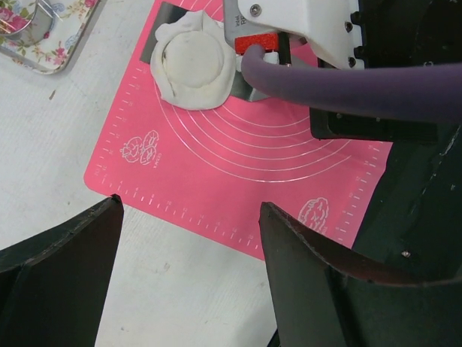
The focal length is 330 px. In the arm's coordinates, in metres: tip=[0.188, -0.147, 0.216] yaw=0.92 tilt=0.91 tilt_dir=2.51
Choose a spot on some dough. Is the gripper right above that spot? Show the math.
Dough: at (191, 56)
Going straight down, the gripper lands at: (204, 190)
Error right in the image ≈ -0.013 m
Error up in the image ≈ 0.142 m
Image right, in the arm's axes = (cos(yaw), sin(yaw)) = (cos(0.92), sin(0.92)) = (0.606, 0.796)
Image up, in the arm's axes = (-sin(yaw), cos(yaw)) = (-0.796, 0.606)
Move = error right × image right + error up × image up = -0.013 × (0.606, 0.796) + 0.142 × (-0.796, 0.606) = (-0.121, 0.076) m
Goal = tip + move = (0.188, -0.147) + (-0.121, 0.076) = (0.067, -0.071) m
Length of the move = √((-0.121)² + 0.076²) = 0.143 m
Lined up (within 0.02 m)? 0.143 ≥ 0.02, so no
